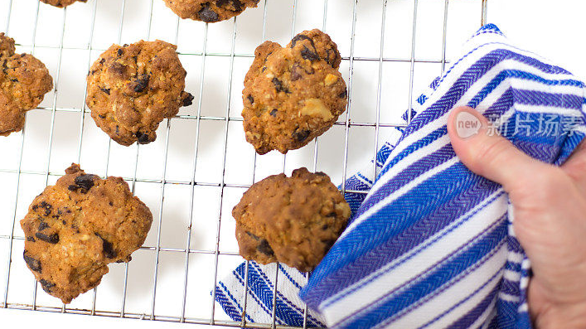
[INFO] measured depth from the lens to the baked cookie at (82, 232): 39.8 cm
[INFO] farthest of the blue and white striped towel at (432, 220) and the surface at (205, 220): The surface at (205, 220)
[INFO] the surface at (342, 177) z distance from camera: 44.1 cm
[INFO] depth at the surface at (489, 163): 37.1 cm
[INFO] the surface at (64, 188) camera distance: 40.8 cm
